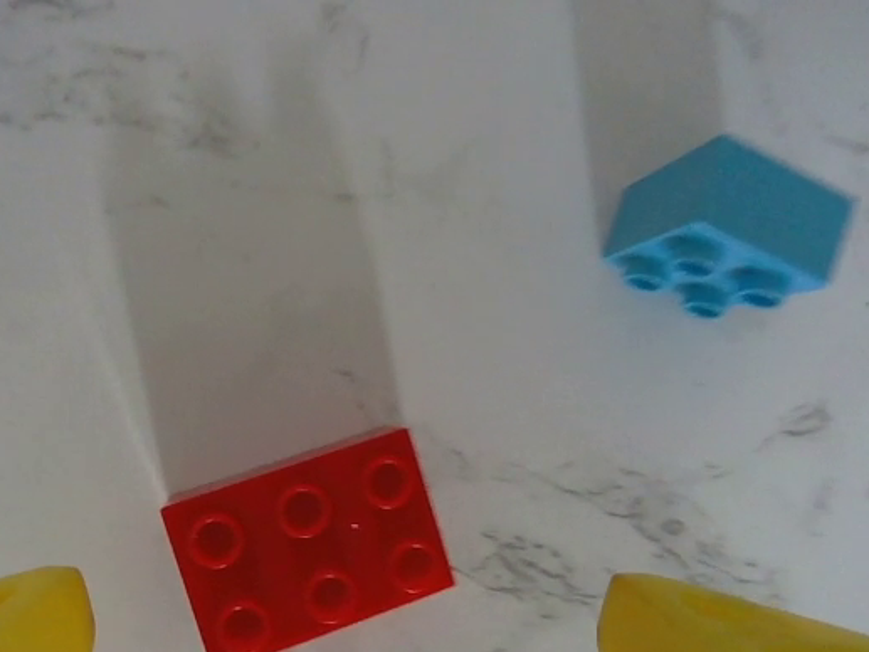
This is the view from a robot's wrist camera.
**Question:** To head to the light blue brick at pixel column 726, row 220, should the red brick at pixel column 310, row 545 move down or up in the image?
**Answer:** Up.

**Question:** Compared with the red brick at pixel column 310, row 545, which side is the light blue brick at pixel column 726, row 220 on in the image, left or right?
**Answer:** Right.

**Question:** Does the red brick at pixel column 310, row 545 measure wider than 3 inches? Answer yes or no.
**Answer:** No.

